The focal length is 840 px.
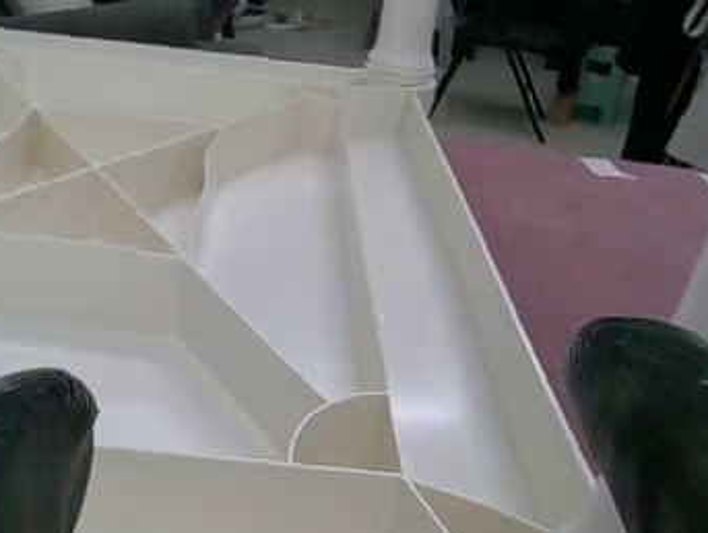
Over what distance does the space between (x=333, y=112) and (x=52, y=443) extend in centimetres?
43.5

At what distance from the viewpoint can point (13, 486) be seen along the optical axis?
0.230ft

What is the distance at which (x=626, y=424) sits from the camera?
9.1 centimetres

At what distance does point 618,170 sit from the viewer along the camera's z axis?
61.2cm

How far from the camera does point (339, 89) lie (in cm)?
51.1

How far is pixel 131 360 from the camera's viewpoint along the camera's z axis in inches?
10.61

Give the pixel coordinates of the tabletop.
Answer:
(124, 306)

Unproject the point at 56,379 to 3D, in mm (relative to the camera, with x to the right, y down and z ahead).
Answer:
(-33, 13, 90)

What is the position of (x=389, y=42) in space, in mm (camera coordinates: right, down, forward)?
(20, -137, 533)

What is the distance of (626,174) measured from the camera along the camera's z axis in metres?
0.605

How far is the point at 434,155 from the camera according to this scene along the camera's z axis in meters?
0.417

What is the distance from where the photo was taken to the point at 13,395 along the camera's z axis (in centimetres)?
8.0
